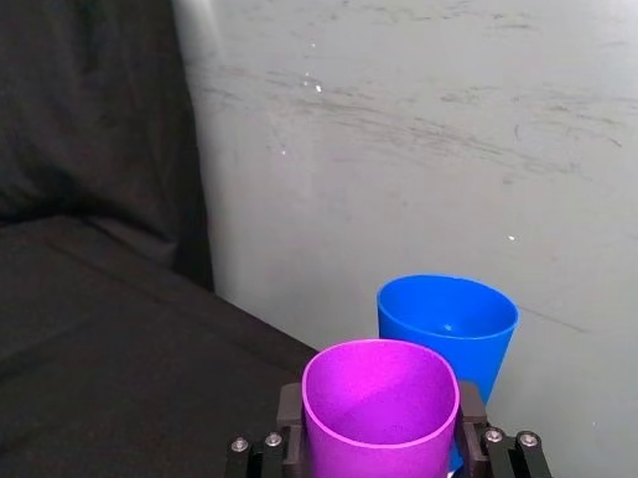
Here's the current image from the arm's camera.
Question: Of the spot at x=368, y=19 and the spot at x=82, y=445, which one is farther from the camera? Tell me briefly.
Answer: I'd go with the spot at x=368, y=19.

Question: As seen in the photo, which lies farther from the camera: the spot at x=108, y=203 or the spot at x=11, y=140? Tell me briefly.
Answer: The spot at x=108, y=203, by depth.

Question: Looking at this photo, what's the depth of the dark curtain at x=61, y=95? A rough figure will do. Tell me briefly.
Answer: Close to 0.65 m.

